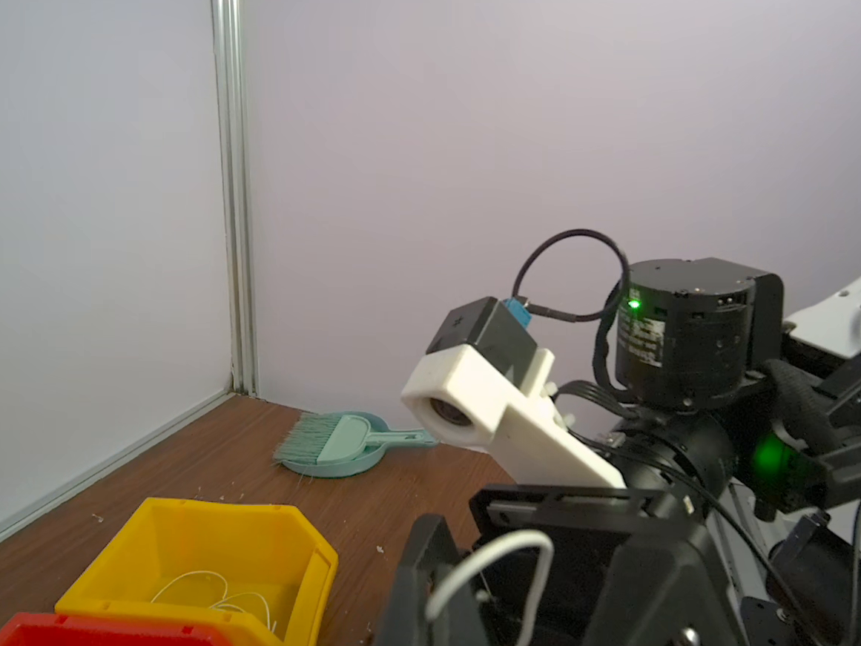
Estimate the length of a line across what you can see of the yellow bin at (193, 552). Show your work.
Physical size ≈ 18.5 cm
Edges: (114, 538), (322, 613)
Apparent size = √((322 - 114)² + (613 - 538)²) = 221 px
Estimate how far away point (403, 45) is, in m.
0.655
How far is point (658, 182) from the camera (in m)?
0.586
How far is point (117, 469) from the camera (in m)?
0.632
